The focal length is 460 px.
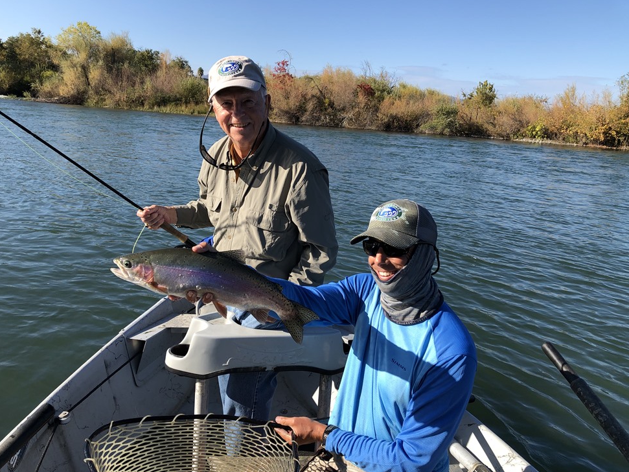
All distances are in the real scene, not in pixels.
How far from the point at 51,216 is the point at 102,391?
27.8 ft

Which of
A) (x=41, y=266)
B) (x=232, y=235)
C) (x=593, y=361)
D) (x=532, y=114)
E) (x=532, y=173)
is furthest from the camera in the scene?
(x=532, y=114)

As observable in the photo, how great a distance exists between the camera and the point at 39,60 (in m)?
54.0

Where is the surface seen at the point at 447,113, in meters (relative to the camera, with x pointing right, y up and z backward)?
(12.66, 11.59, -43.99)

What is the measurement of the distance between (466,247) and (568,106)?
39.2 m

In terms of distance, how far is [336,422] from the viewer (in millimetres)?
2527

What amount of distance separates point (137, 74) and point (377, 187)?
4208cm

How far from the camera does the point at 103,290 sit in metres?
7.28

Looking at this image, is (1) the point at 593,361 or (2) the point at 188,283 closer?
(2) the point at 188,283

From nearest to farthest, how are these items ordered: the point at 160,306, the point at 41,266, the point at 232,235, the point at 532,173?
the point at 232,235 → the point at 160,306 → the point at 41,266 → the point at 532,173

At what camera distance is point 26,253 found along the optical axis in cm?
834

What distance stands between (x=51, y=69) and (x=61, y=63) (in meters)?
6.81

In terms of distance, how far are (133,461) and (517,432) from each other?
4260 millimetres

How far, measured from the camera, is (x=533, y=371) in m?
6.27

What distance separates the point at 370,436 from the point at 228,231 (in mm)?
1662

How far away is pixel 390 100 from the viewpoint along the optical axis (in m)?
45.0

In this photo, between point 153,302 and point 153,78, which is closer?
point 153,302

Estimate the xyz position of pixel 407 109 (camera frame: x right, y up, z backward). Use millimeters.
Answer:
(8818, 12062, -44118)

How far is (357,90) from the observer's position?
46.2 m

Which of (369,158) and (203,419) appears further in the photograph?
(369,158)

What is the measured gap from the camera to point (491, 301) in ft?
26.7

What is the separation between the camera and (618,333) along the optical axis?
24.1 feet

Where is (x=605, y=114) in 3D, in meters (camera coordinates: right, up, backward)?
(25.30, 10.57, -40.43)
